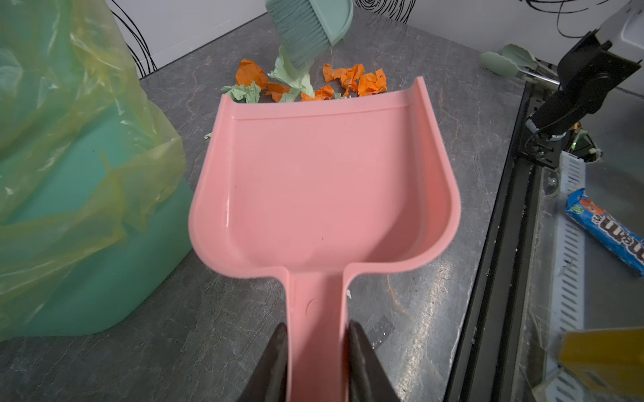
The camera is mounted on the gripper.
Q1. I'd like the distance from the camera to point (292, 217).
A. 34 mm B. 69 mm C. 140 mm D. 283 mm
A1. C. 140 mm

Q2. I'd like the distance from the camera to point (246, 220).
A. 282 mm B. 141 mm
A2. B. 141 mm

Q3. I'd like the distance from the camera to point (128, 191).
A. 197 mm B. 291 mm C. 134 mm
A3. C. 134 mm

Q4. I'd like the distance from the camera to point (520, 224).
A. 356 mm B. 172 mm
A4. A. 356 mm

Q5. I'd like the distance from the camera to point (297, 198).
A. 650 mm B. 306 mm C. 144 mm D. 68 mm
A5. C. 144 mm

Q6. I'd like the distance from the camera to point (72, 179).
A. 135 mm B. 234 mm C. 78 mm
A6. A. 135 mm

